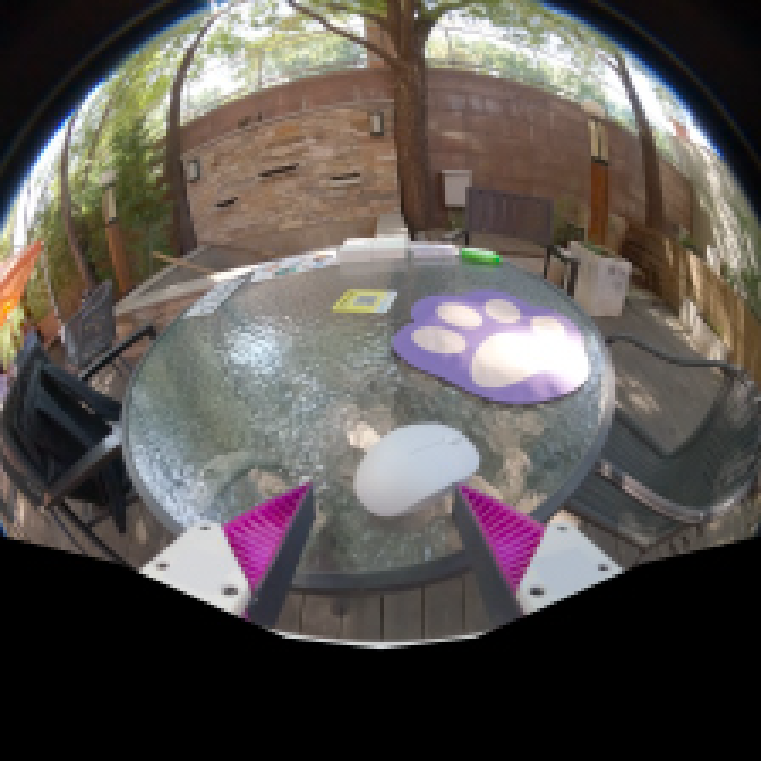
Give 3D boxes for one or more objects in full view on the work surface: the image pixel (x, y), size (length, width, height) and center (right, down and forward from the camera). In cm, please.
white computer mouse: [405, 470]; [9.2, 5.4, 3.2]; [2.6, 6.7, 21.5] cm

